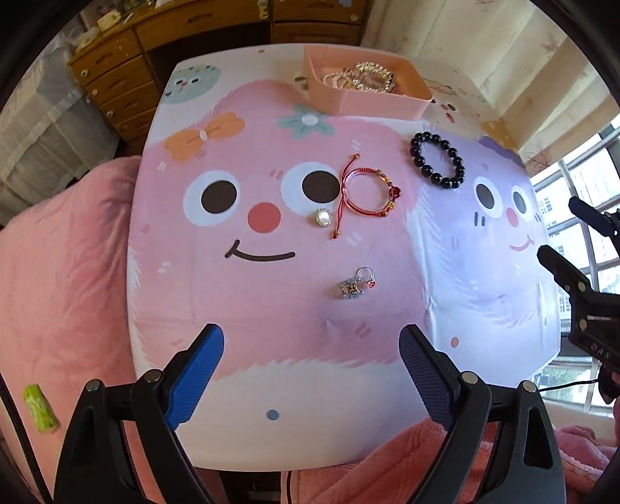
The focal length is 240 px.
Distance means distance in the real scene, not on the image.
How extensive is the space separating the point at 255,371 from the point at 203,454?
13.3 cm

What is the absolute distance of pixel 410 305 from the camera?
0.759 feet

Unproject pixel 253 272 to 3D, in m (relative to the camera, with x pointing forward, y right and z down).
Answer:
(0.228, -0.053, 0.009)

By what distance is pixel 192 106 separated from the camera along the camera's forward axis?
0.873 feet

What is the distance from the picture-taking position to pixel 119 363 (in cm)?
32.5

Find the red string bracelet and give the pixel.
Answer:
(366,192)

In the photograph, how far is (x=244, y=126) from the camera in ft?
0.857

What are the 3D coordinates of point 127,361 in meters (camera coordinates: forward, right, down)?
(0.336, -0.355, 0.192)

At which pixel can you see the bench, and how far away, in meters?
(271,388), 0.208 meters

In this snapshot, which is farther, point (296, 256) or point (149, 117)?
point (149, 117)

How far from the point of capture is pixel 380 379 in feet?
0.706

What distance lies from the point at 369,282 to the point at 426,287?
6.7 cm

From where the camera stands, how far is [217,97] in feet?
0.890

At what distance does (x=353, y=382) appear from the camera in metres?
0.213

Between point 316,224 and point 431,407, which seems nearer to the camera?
point 431,407

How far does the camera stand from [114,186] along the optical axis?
15.00 inches

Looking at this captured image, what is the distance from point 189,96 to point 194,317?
0.327 meters

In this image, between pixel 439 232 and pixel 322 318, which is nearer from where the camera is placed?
pixel 322 318

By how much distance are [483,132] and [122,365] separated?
0.816 m
